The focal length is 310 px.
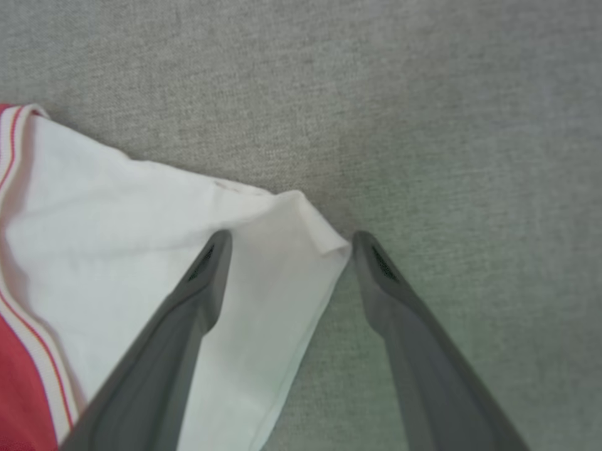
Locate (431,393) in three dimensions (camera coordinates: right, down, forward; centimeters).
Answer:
(2.6, 3.4, 6.2)

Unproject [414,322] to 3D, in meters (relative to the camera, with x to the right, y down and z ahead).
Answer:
(0.027, 0.023, 0.075)

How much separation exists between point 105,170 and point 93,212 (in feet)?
0.053

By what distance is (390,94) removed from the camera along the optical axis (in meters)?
0.103

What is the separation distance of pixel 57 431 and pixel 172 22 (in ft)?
0.546

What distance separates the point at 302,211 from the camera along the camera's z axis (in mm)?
107

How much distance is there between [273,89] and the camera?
106 mm

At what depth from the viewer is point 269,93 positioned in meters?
0.106

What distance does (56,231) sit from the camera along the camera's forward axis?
0.108 meters

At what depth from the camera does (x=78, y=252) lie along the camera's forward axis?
10.9cm

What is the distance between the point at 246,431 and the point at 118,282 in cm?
7.5

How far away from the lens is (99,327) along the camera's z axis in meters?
0.112

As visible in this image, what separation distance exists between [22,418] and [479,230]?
19.4 cm

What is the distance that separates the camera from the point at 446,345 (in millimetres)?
69

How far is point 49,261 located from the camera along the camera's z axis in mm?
109

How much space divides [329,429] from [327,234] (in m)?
0.075

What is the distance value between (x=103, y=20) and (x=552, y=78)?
16.2cm

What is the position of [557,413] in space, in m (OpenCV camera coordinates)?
(0.092, 0.067, 0.108)
